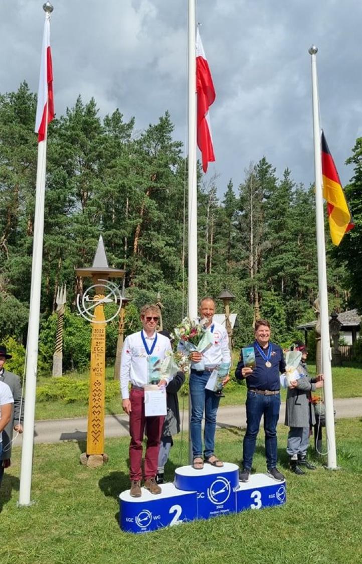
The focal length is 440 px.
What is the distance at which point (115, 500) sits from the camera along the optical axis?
5.38 meters

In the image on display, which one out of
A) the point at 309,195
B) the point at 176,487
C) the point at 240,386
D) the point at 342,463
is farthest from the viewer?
the point at 309,195

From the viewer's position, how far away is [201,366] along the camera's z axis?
5.19 m

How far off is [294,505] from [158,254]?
3036 cm

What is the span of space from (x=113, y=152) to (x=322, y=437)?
104ft

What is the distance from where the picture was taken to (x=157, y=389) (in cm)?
474

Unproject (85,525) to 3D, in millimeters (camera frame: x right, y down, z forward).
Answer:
(-978, 2502, 4570)

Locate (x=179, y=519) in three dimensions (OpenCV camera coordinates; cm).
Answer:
(-2, 242, 453)

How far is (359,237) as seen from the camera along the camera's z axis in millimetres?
26125

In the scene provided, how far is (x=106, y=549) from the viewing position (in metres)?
4.02

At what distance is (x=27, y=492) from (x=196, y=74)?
19.5ft

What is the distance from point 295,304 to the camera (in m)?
43.2

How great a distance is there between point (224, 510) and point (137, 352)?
191 centimetres

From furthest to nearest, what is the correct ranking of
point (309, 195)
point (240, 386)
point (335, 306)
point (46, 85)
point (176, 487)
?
point (309, 195), point (335, 306), point (240, 386), point (46, 85), point (176, 487)

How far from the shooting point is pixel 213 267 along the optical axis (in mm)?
42562

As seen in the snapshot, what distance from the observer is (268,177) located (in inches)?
1960

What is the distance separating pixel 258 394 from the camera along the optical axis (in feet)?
17.7

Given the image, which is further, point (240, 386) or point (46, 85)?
point (240, 386)

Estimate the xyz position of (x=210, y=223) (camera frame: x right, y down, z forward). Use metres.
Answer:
(2.96, -5.90, 44.81)

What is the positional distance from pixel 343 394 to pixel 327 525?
13.6 metres

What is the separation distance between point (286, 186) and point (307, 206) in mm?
3667

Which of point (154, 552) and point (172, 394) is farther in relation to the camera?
point (172, 394)

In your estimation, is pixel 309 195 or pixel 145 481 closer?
pixel 145 481
